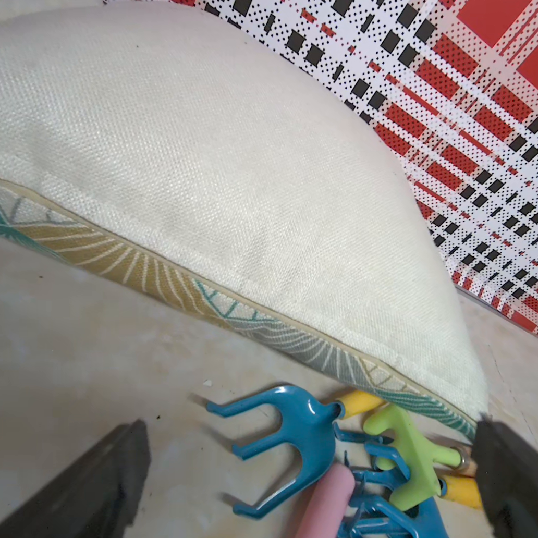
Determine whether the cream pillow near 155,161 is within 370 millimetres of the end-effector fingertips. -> Yes
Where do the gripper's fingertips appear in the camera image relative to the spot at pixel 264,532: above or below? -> Above
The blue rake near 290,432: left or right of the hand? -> Left
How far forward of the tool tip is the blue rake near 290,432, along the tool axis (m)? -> 0.118 metres
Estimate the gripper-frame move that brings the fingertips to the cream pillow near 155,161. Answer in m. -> 0.081 metres left, 0.040 metres up, 0.123 metres forward
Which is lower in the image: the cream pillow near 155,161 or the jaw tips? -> The jaw tips
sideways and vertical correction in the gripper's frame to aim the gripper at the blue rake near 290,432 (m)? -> 0.013 metres left, 0.158 metres down
